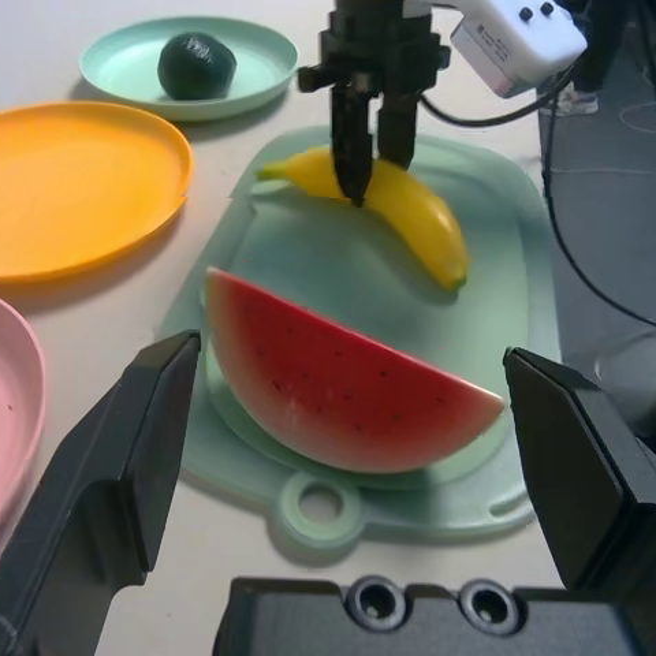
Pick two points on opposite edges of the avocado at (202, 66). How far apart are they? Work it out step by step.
Real span ≈ 6.7 cm
Opposite edges: (157, 66), (235, 66)
Span in the image = 235 - 157 = 78 px
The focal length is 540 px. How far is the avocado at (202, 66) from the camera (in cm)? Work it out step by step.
Depth = focal length × real span / span in the image = 540 × 6.7 / 78 = 46.4 cm
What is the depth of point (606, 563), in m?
0.083
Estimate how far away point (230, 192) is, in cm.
39.6
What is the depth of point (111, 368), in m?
0.287
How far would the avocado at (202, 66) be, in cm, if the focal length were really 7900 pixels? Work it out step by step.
Depth = focal length × real span / span in the image = 7900 × 6.7 / 78 = 678.6 cm
